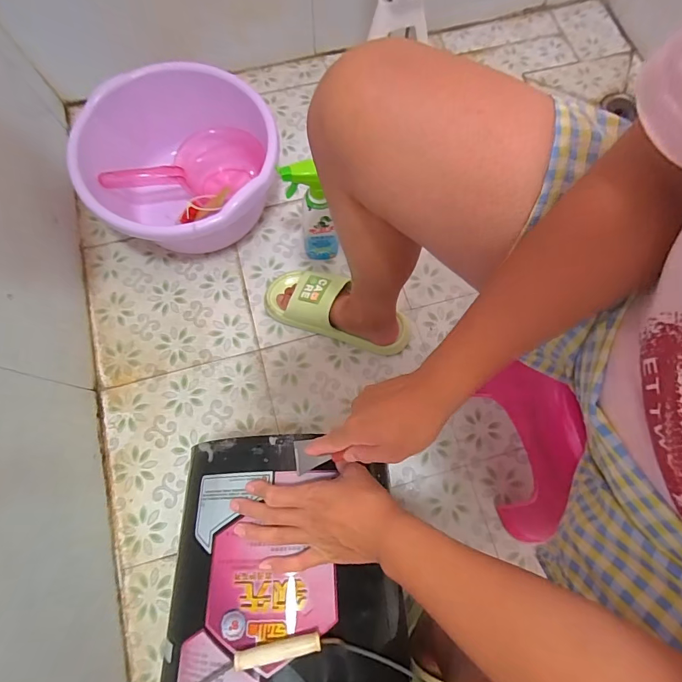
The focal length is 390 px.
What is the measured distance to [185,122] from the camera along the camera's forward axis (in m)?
0.773

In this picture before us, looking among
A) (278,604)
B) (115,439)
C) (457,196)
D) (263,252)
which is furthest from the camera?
(263,252)

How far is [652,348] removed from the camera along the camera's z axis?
23.5 centimetres

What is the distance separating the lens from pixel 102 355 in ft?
2.390

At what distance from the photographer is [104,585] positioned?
2.004 ft

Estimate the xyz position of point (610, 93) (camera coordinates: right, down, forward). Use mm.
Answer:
(662, -608, 952)

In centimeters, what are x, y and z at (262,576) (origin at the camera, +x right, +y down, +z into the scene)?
(-7.5, 22.5, 37.1)

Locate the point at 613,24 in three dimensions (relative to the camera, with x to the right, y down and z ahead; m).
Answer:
(0.704, -0.817, 1.002)

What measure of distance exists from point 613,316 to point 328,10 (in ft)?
3.469

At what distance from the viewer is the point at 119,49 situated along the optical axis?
2.849 ft

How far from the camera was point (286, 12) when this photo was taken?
92.2 centimetres

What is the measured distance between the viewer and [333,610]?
14.46 inches

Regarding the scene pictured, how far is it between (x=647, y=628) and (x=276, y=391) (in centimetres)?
55.9

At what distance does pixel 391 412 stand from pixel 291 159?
740 millimetres

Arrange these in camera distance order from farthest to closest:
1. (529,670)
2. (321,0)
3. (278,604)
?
1. (321,0)
2. (278,604)
3. (529,670)

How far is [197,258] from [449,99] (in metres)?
0.625

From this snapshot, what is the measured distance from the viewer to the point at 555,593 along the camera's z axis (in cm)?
25.2

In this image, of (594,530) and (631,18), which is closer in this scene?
(594,530)

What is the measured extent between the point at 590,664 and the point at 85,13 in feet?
3.976

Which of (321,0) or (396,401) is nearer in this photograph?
(396,401)

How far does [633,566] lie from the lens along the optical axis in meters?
0.293

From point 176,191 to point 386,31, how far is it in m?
0.516

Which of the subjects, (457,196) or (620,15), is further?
(620,15)
